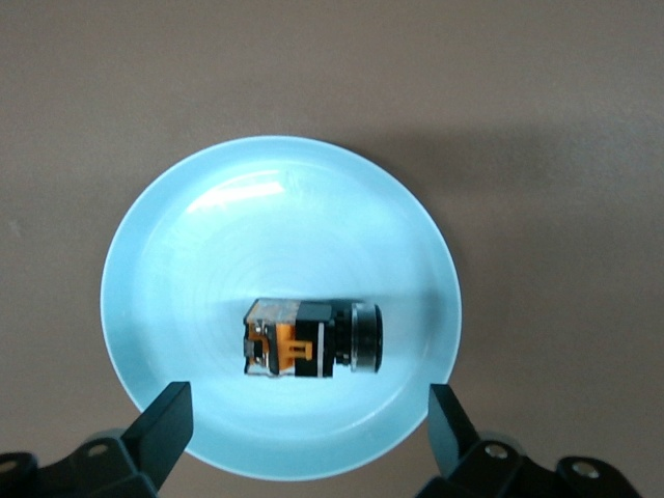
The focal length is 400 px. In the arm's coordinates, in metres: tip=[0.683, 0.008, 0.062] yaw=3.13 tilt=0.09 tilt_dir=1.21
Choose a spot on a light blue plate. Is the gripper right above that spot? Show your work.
Light blue plate: at (280, 176)
Going straight down, the gripper lands at: (314, 376)
Error right in the picture ≈ -0.016 m
Error up in the picture ≈ 0.093 m
Picture right, in the arm's axes = (cos(yaw), sin(yaw)) = (cos(3.13), sin(3.13)) = (-1.000, 0.012)
Picture up, in the arm's axes = (-sin(yaw), cos(yaw)) = (-0.012, -1.000)
Move = error right × picture right + error up × picture up = -0.016 × (-1.000, 0.012) + 0.093 × (-0.012, -1.000) = (0.015, -0.093) m
Goal = tip + move = (0.683, 0.008) + (0.015, -0.093) = (0.698, -0.085) m
Distance to move = √(0.015² + (-0.093)²) = 0.094 m
Lined up (within 0.02 m)? 0.094 ≥ 0.02, so no
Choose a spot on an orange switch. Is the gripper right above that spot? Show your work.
Orange switch: at (312, 339)
Going straight down, the gripper lands at: (314, 376)
Error right in the picture ≈ 0.000 m
Error up in the picture ≈ 0.017 m
Picture right, in the arm's axes = (cos(yaw), sin(yaw)) = (cos(3.13), sin(3.13)) = (-1.000, 0.012)
Picture up, in the arm's axes = (-sin(yaw), cos(yaw)) = (-0.012, -1.000)
Move = error right × picture right + error up × picture up = 0.000 × (-1.000, 0.012) + 0.017 × (-0.012, -1.000) = (0.000, -0.017) m
Goal = tip + move = (0.683, 0.008) + (0.000, -0.017) = (0.683, -0.009) m
Distance to move = √(0.000² + (-0.017)²) = 0.017 m
Lined up (within 0.02 m)? 0.017 < 0.02, so yes
